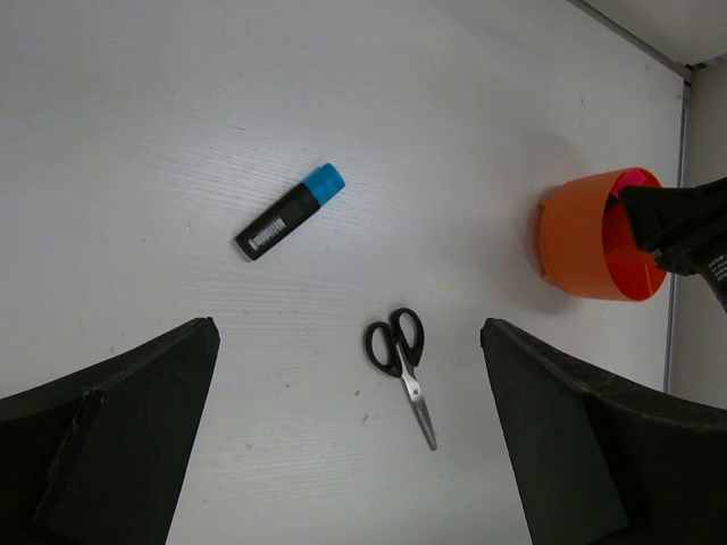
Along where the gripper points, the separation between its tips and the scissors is 133 mm.
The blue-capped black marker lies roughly 243 mm from the fingertips.
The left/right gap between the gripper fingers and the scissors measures 44 mm to the right.
